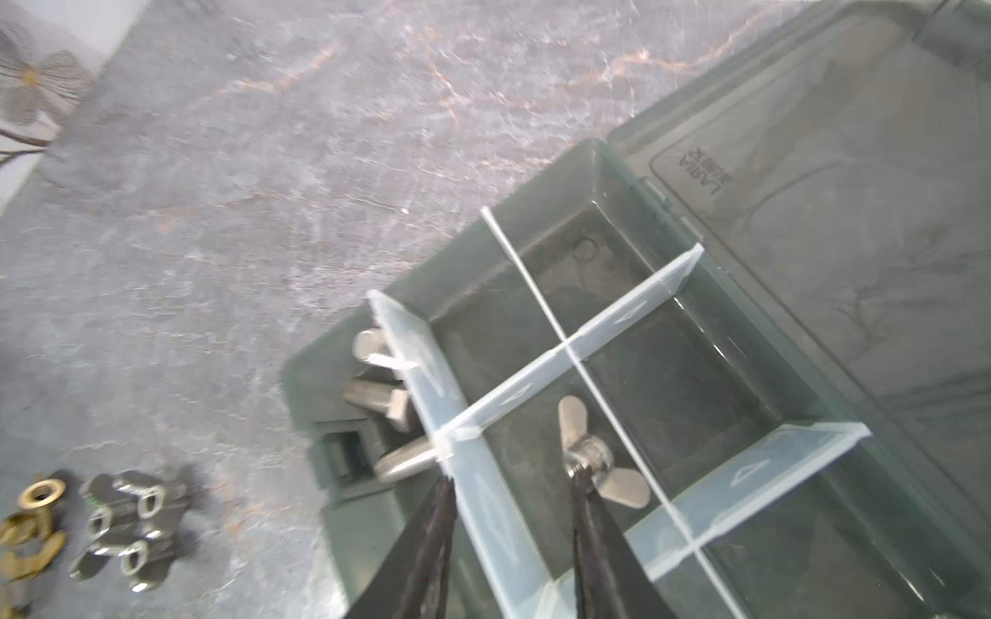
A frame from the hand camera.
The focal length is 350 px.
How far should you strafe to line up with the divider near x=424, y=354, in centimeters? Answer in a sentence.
Centering the tool tip on the divider near x=424, y=354 calls for a sideways translation of 4.2 cm left.
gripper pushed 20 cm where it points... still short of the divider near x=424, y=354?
nope
